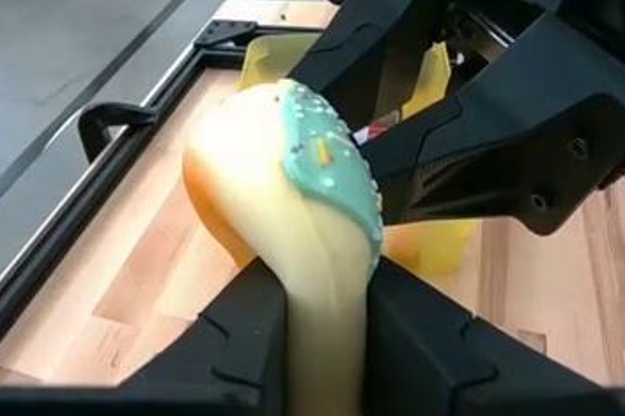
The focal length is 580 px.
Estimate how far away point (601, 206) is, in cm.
43.7
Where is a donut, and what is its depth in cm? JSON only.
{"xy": [289, 223], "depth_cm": 8.1}
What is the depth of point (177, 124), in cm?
58.6
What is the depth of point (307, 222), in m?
0.081
